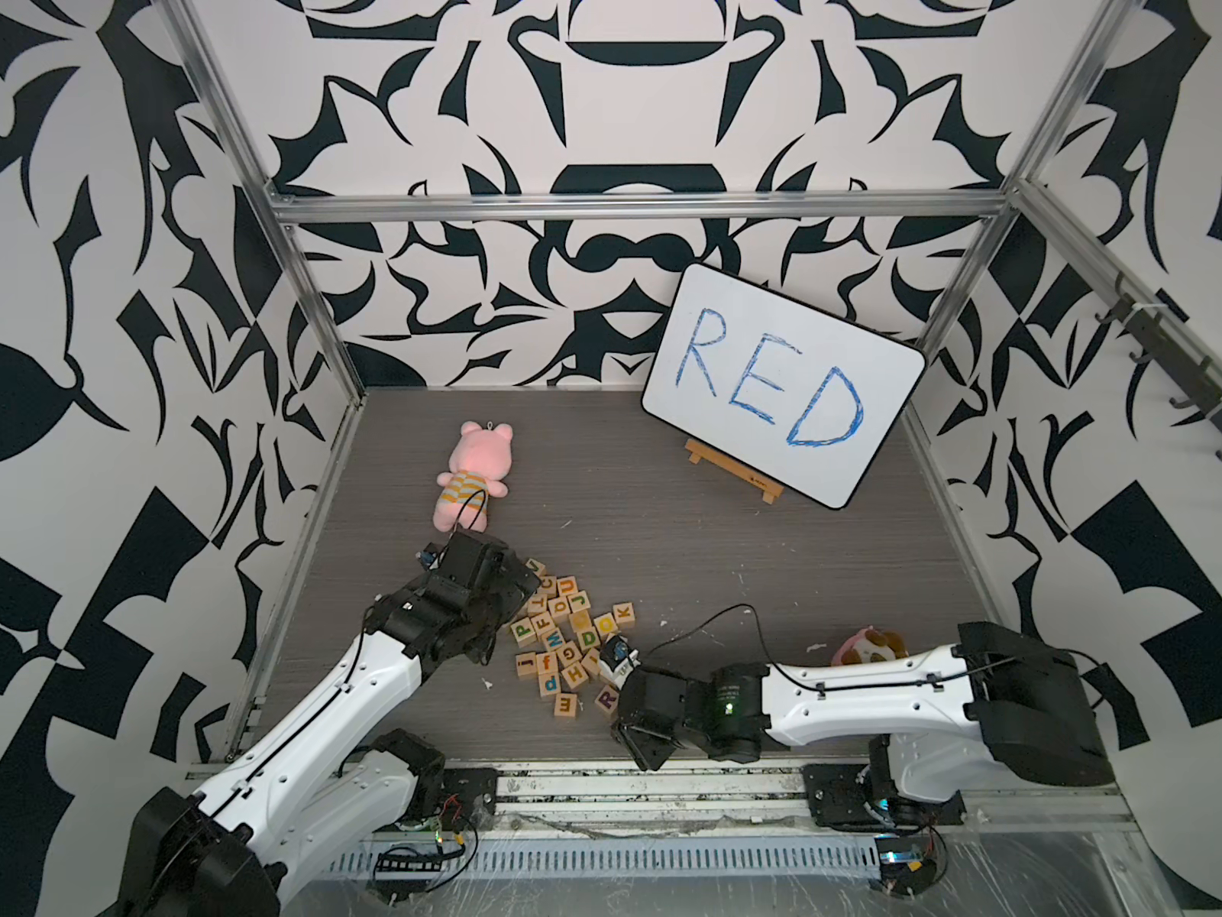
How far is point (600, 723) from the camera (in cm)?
81.9
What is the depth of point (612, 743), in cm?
80.4
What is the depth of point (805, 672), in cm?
53.9
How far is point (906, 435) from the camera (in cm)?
119.3
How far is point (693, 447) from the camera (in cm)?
107.5
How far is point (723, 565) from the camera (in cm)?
97.6
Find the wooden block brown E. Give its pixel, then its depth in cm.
(565, 704), 81.0 cm
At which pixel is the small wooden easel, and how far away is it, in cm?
(771, 488), 101.9 cm
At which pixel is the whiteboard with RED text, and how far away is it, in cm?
(808, 398), 95.1 cm
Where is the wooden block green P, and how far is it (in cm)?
(523, 631), 87.4 cm
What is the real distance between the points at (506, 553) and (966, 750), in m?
0.483
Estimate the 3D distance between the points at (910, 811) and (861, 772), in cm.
11.7
